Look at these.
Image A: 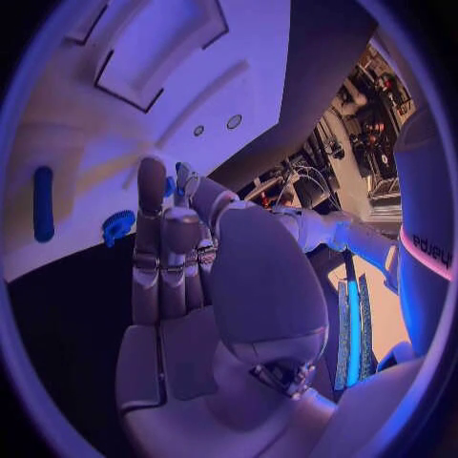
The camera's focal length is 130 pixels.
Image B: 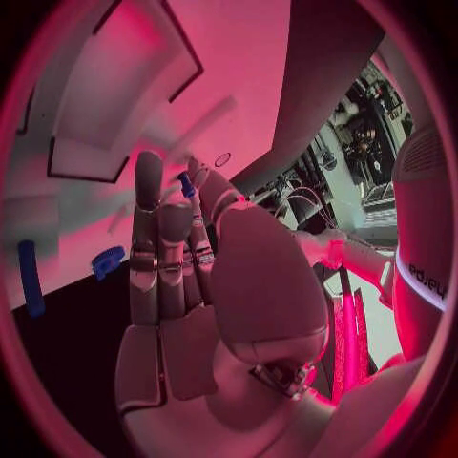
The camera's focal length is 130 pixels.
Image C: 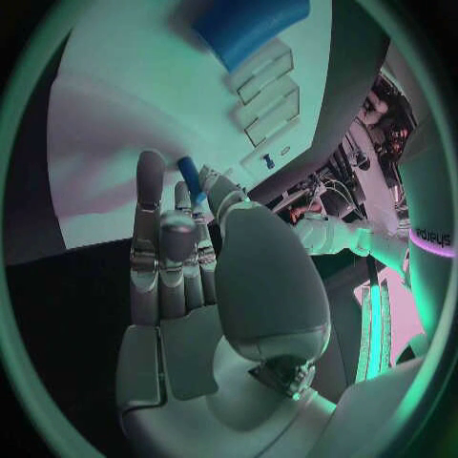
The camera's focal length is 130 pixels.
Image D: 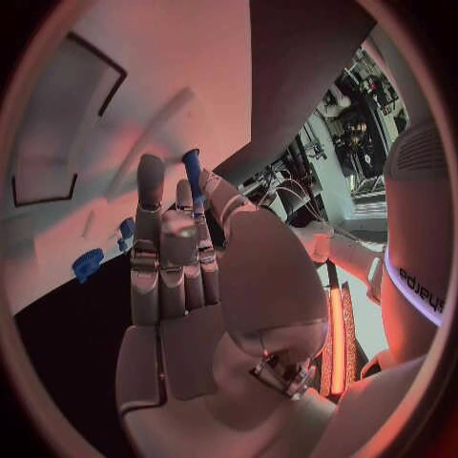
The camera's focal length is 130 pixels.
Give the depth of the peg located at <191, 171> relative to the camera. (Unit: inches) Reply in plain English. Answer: The distance between the lens and the peg located at <191, 171> is 4.7 inches.
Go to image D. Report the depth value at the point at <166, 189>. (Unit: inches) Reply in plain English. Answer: In camera coordinates, the point at <166, 189> has a depth of 6.5 inches.
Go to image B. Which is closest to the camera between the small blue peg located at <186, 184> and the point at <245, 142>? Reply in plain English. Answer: Between the small blue peg located at <186, 184> and the point at <245, 142>, the lens is nearest to the small blue peg located at <186, 184>.
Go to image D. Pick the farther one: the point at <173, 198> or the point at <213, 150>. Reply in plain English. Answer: Checking the point at <173, 198> against the point at <213, 150>, the farther from the camera turns out to be the point at <173, 198>.
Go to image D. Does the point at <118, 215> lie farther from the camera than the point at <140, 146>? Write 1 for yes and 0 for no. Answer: 1
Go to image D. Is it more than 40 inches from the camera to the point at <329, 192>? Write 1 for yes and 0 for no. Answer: 1
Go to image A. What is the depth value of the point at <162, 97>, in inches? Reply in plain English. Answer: The distance from the camera to the point at <162, 97> is 2.8 inches.
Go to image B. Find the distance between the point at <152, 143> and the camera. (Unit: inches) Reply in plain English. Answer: The point at <152, 143> has a depth from the camera of 2.6 inches.
